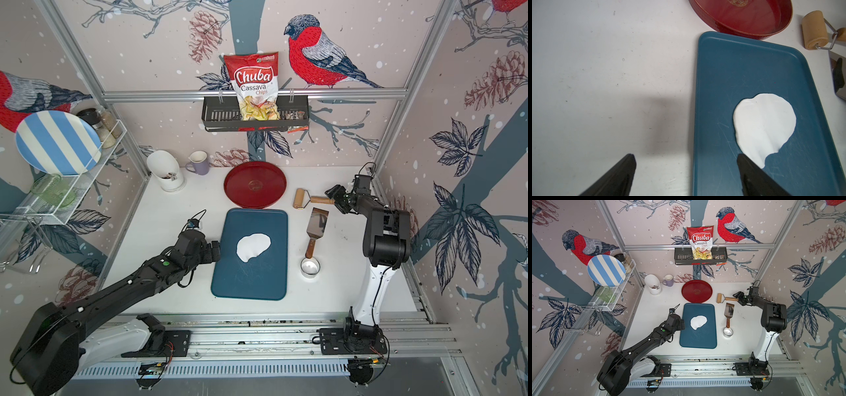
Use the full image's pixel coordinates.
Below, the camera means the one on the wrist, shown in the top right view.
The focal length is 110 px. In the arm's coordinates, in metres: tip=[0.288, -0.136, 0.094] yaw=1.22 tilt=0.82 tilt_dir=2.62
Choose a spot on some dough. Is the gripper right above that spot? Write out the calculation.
Dough: pixel (764, 121)
Spot straight below the gripper: (677, 148)
Error right in the image ≈ 0.155 m
Error up in the image ≈ 0.041 m
Image right, in the arm's axes = (cos(yaw), sin(yaw)) = (cos(1.22), sin(1.22)) = (0.344, 0.939)
Image up, in the arm's axes = (-sin(yaw), cos(yaw)) = (-0.939, 0.344)
Move = error right × image right + error up × image up = 0.155 × (0.344, 0.939) + 0.041 × (-0.939, 0.344) = (0.015, 0.160) m
Goal = tip + move = (0.288, -0.136) + (0.015, 0.160) = (0.303, 0.024) m
Length of the move = √(0.015² + 0.160²) = 0.161 m
Lined up (within 0.02 m)? 0.161 ≥ 0.02, so no
